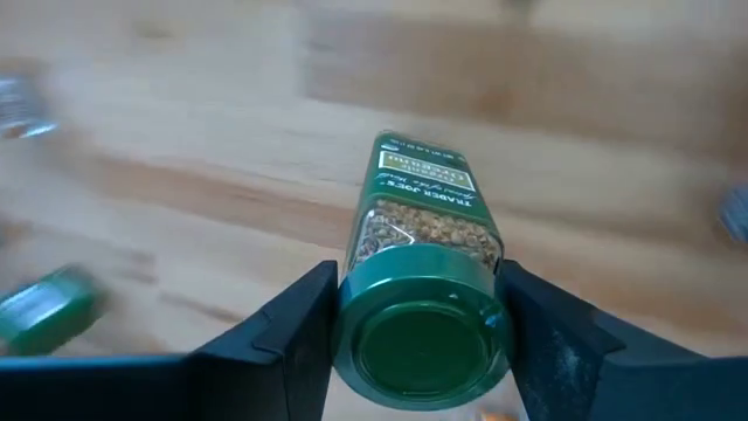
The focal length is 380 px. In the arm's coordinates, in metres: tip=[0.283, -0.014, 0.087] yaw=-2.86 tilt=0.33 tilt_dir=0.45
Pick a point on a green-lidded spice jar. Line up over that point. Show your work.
Green-lidded spice jar: pixel (423, 263)
Where the gripper would land: (417, 276)
Error right in the picture ≈ 0.005 m
Error up in the picture ≈ 0.017 m
Picture right, in the arm's axes = (cos(yaw), sin(yaw)) = (cos(-2.86), sin(-2.86)) = (-0.961, -0.278)
Picture up, in the arm's axes = (-sin(yaw), cos(yaw)) = (0.278, -0.961)
Move = error right × picture right + error up × picture up = 0.005 × (-0.961, -0.278) + 0.017 × (0.278, -0.961) = (0.000, -0.018) m
Target = tip + move = (0.283, -0.014) + (0.000, -0.018) = (0.283, -0.032) m
Distance to move = √(0.000² + (-0.018)²) = 0.018 m
Lined up before the move (within 0.02 m)? 0.018 < 0.02, so yes
